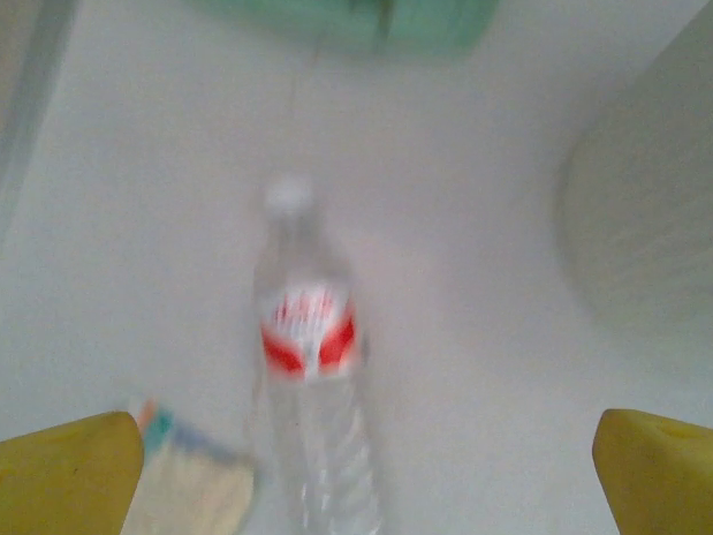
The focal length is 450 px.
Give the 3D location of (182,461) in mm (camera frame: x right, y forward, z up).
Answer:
(-113, 293, -126)

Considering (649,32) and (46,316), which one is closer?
(46,316)

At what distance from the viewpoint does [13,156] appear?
33.2 centimetres

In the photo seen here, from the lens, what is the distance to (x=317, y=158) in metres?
0.334

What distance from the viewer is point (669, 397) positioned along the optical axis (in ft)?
1.018

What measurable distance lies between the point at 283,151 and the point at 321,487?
0.226m

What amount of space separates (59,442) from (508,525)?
0.299 metres

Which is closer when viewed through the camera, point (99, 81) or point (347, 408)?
point (347, 408)

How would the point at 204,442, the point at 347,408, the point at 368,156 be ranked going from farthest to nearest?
the point at 368,156
the point at 204,442
the point at 347,408

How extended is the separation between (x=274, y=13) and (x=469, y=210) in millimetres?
199

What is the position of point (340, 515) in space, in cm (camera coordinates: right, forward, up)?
(-0.9, 24.8, -13.7)

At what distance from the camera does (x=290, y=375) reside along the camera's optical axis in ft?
0.821

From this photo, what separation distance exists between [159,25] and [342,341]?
0.290m

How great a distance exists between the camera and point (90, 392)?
0.304m

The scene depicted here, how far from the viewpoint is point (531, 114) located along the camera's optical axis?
34.2cm

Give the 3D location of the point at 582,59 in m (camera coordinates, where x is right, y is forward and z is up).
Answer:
(0.177, 0.351, 0.163)

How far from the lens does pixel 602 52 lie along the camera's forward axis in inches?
13.85

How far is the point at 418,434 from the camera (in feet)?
0.996

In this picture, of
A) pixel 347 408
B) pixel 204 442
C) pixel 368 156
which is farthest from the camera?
pixel 368 156

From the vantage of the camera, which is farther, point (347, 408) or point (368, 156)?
point (368, 156)

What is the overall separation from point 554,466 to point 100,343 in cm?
31.9

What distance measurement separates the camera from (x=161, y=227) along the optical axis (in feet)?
1.060

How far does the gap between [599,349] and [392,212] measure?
0.573 feet
